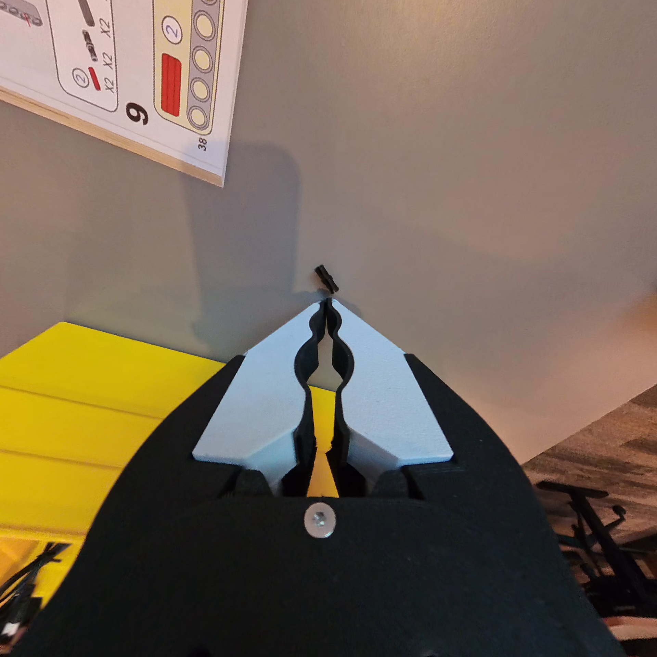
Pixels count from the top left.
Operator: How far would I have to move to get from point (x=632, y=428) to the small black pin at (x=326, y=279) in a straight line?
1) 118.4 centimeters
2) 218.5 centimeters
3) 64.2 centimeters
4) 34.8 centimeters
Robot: 2) 218.5 centimeters
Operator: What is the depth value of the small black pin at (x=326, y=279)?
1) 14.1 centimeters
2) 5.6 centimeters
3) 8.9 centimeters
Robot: 1) 14.1 centimeters
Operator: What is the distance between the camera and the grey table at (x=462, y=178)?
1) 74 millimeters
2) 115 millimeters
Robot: 2) 115 millimeters
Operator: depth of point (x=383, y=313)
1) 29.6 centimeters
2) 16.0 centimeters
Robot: 2) 16.0 centimeters
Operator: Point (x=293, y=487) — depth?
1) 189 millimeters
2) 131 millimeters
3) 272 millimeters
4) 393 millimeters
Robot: 2) 131 millimeters
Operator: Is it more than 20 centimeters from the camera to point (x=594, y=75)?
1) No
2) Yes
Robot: 1) No
